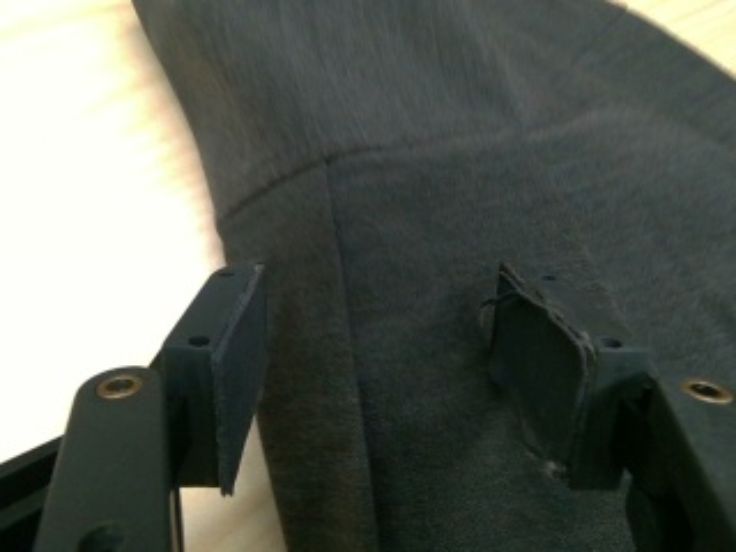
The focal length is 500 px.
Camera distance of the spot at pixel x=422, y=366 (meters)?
approximately 0.134m
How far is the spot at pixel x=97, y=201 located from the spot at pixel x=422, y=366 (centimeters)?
approximately 11.3cm
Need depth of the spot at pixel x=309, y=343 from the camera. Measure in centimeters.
approximately 13.0cm
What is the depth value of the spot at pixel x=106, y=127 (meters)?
approximately 0.167m
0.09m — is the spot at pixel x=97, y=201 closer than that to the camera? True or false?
false
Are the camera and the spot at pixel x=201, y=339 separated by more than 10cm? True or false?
false
